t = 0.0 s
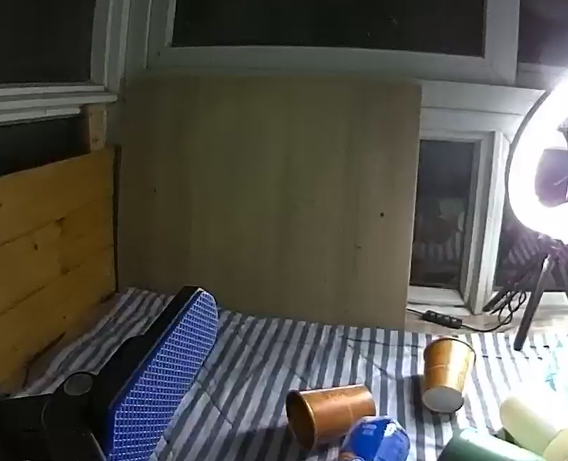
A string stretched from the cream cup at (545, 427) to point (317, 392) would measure 251mm.
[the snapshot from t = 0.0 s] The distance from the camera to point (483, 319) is 739mm.
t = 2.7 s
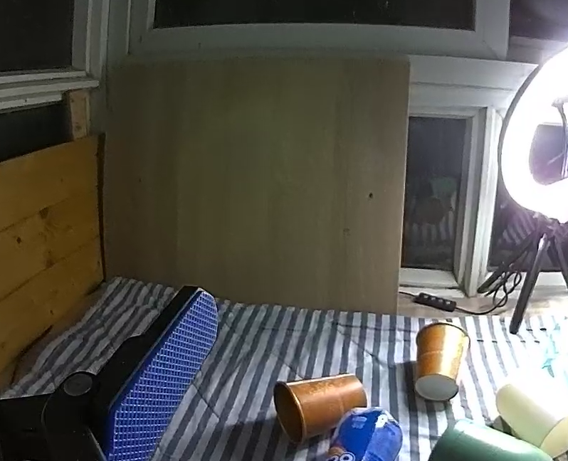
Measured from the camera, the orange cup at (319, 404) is 435mm away.
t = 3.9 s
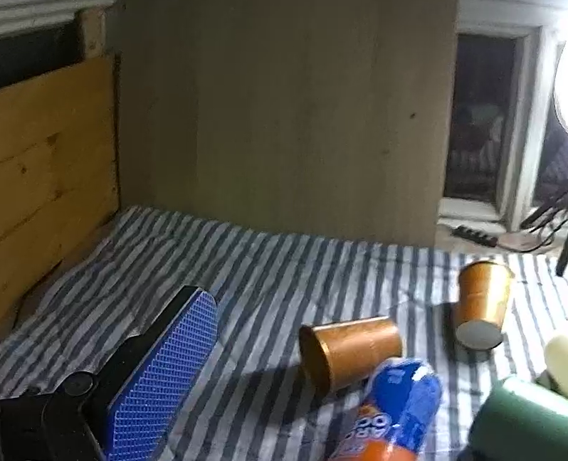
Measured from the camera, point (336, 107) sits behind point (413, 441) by 292mm.
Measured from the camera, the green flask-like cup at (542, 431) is 274mm away.
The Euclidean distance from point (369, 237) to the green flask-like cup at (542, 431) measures 401mm.
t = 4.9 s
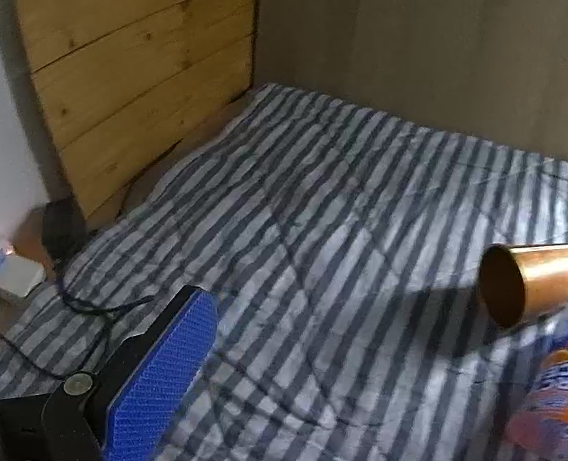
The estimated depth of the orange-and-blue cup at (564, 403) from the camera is 219mm.
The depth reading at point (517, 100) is 480mm.
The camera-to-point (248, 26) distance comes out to 644mm.
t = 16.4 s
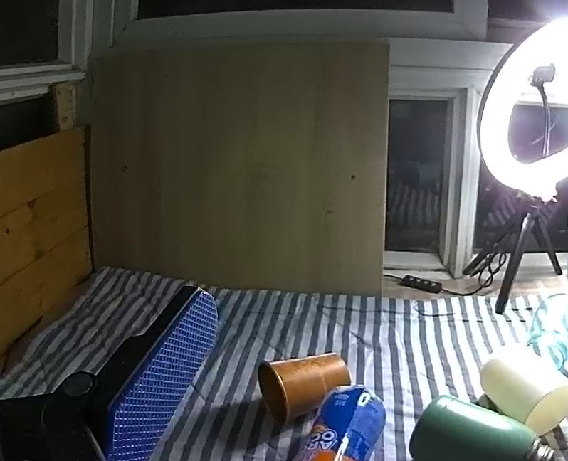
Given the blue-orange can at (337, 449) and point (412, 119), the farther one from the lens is point (412, 119).
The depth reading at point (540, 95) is 559mm.
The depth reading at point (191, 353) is 110mm.
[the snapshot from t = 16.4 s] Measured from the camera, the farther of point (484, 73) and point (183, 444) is point (484, 73).
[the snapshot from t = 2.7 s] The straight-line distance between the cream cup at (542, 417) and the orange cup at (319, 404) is 230mm.
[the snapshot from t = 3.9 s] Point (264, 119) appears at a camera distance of 641mm.
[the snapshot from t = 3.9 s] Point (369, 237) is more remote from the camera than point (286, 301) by 94mm.
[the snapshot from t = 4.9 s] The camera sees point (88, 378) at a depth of 84mm.
